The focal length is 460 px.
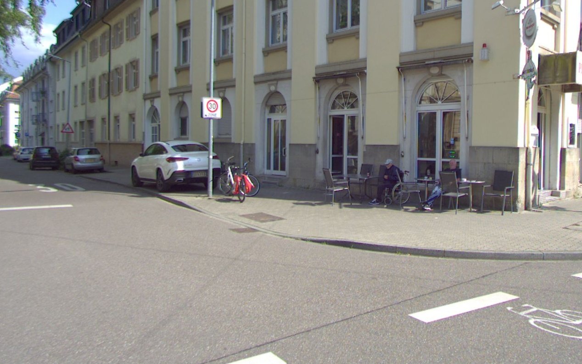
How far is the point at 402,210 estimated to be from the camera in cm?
1118

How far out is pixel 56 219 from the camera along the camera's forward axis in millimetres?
10422

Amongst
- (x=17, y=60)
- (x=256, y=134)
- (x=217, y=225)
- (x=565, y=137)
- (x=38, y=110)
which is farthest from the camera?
(x=38, y=110)

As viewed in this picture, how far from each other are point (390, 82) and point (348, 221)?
5372 millimetres

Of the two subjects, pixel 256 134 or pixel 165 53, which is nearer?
pixel 256 134

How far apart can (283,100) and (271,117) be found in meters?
1.10

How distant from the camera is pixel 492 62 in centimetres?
1107

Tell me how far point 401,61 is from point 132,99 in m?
20.6

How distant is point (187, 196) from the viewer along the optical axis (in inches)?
564

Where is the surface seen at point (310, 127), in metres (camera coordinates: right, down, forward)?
(0.71, -1.87, 16.17)

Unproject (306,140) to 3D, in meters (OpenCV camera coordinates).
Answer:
(0.59, -1.45, 16.37)

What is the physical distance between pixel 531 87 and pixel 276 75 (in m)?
9.54

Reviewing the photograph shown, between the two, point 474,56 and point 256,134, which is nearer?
point 474,56

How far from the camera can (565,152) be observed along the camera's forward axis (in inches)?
505

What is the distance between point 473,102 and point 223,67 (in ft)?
39.9

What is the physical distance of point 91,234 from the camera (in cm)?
855

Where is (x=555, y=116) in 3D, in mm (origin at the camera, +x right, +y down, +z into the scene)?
(7841, -1848, 12803)

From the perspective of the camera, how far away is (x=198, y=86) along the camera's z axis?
2173 cm

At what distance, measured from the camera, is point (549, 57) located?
36.6ft

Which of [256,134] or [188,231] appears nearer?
[188,231]

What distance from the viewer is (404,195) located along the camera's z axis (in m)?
12.8

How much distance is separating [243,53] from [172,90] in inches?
245

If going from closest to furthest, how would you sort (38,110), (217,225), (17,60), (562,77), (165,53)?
1. (217,225)
2. (562,77)
3. (17,60)
4. (165,53)
5. (38,110)
